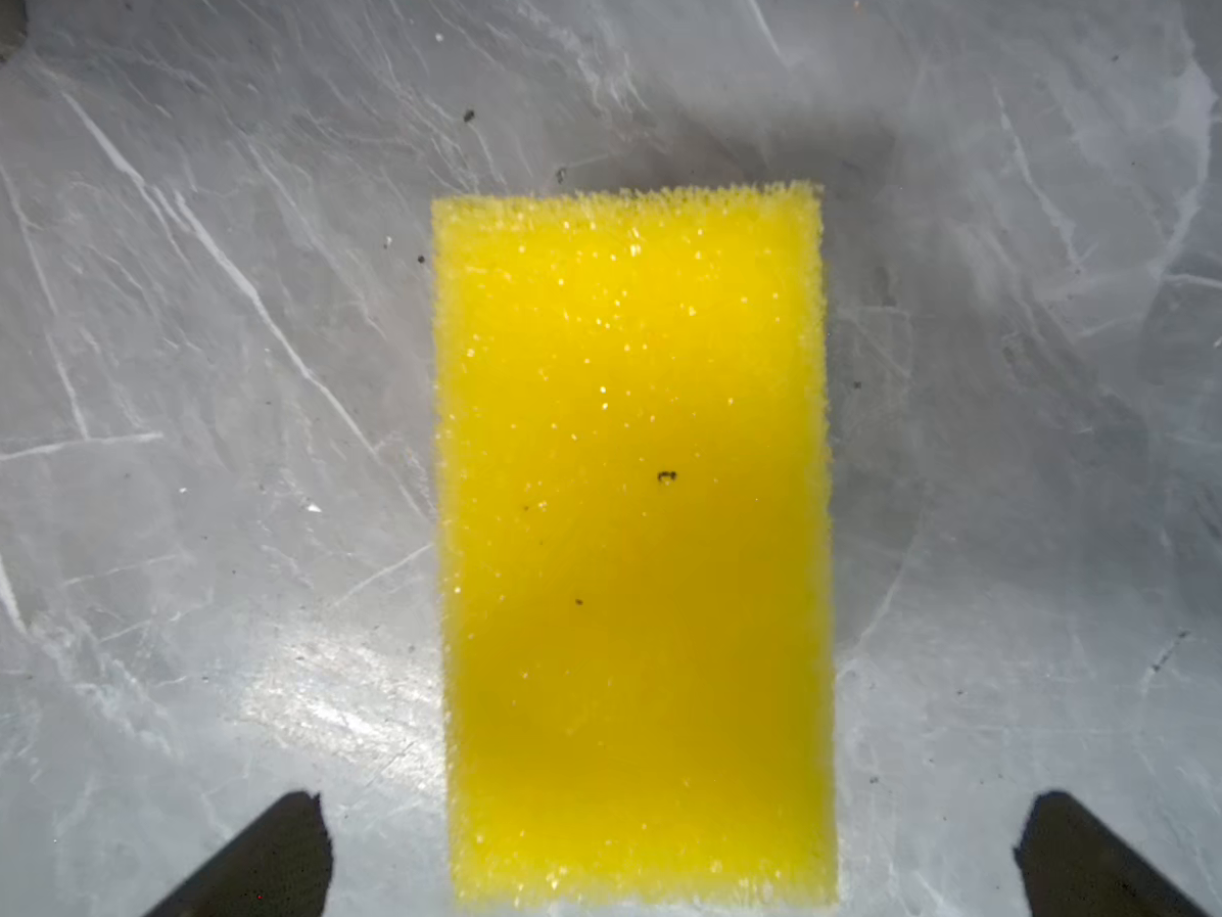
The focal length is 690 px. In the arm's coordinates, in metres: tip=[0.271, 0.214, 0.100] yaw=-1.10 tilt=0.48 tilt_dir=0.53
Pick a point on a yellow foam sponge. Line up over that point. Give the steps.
Yellow foam sponge: at (627, 316)
Spot straight below the gripper: (695, 758)
Error right in the picture ≈ -0.012 m
Error up in the picture ≈ 0.071 m
Picture right, in the arm's axes = (cos(yaw), sin(yaw)) = (cos(-1.10), sin(-1.10)) = (0.454, -0.891)
Picture up, in the arm's axes = (-sin(yaw), cos(yaw)) = (0.891, 0.454)
Move = error right × picture right + error up × picture up = -0.012 × (0.454, -0.891) + 0.071 × (0.891, 0.454) = (0.058, 0.043) m
New position = tip + move = (0.271, 0.214) + (0.058, 0.043) = (0.329, 0.257) m
Distance to move = √(0.058² + 0.043²) = 0.072 m
Lined up to begin with (within 0.02 m)? 0.072 ≥ 0.02, so no
